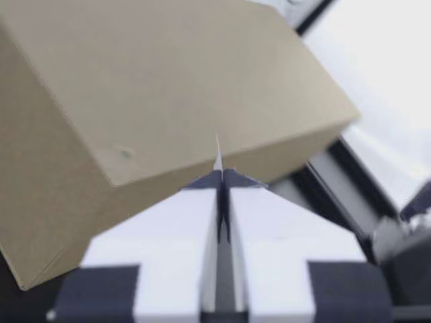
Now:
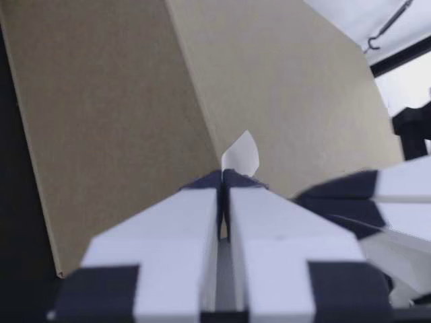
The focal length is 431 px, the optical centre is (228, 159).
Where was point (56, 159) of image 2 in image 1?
out of view
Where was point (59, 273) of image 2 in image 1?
[21, 286]
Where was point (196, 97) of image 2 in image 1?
[62, 109]
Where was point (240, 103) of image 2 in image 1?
[114, 102]
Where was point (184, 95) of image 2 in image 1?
[54, 110]
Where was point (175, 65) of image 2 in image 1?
[40, 88]
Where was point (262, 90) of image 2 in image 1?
[142, 83]
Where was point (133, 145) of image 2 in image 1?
[34, 162]
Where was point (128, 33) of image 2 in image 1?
[3, 74]
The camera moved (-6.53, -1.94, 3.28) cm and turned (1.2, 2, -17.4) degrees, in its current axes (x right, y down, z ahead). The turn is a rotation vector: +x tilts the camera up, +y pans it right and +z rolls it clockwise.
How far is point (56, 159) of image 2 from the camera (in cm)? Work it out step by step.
Match in image 1: out of view, so can't triangulate
Depth by eye: about 22.4 cm
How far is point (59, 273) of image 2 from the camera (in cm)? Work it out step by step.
Match in image 1: (21, 286)
Lens distortion: small
With the camera's turn undone = (21, 286) rotated by (-1.2, -2, 17.4) degrees = (-30, 226)
Parallax in x = -30 - 59 = -89 px
Pixels from centre = -30 - 228 = -258 px
Depth = (focal length * move right - pixels from centre * move ahead) / parallax = (431 * (-6.53) - (-258) * 3.28) / (-89) = (-2814.43 - (-846.24)) / (-89) = -1968.19 / (-89) = 22.1 cm
